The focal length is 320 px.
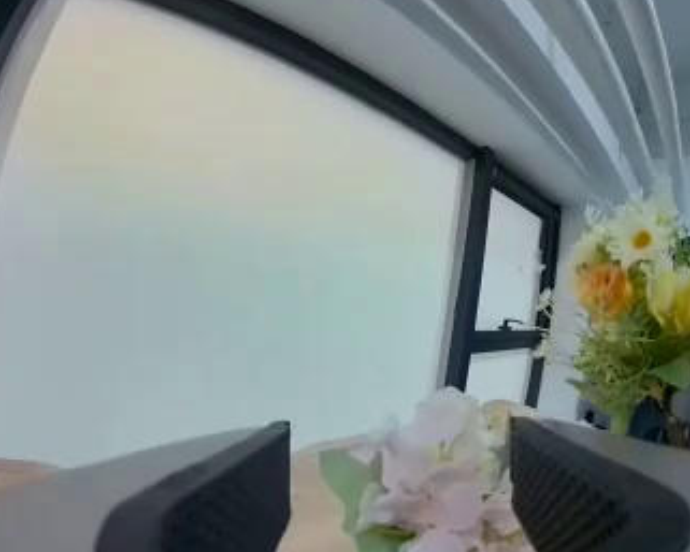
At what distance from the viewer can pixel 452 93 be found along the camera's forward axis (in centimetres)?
95.6

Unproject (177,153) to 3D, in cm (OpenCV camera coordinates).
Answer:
(-42.6, -29.8, 75.7)

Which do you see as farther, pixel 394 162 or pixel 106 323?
pixel 394 162

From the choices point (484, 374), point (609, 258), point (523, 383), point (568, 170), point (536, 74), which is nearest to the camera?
point (609, 258)

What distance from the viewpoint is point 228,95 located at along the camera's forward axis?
2.652 ft

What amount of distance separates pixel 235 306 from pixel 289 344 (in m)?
0.196

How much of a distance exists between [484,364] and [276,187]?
127.8 centimetres

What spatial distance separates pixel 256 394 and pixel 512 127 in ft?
4.208

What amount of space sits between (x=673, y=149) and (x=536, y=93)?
2.945 feet

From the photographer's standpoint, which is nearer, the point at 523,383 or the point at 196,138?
the point at 196,138

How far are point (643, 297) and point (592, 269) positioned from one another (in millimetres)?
41

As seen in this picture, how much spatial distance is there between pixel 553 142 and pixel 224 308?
1.417 meters

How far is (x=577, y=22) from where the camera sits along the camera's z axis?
664 mm

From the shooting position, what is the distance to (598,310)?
0.590 feet

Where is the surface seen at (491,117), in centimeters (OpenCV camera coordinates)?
(52.3, -59.2, 103.1)

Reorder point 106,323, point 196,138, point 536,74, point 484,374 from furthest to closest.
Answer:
point 484,374 → point 536,74 → point 196,138 → point 106,323

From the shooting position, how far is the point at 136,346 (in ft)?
2.399

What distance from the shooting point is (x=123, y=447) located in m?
0.707

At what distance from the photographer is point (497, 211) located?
1465 mm

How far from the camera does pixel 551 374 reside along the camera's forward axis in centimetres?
170.3

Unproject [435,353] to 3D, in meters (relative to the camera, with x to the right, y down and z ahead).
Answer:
(0.371, 0.329, 1.300)

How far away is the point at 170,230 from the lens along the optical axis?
2.509 feet

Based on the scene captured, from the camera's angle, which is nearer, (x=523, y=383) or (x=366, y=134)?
(x=366, y=134)
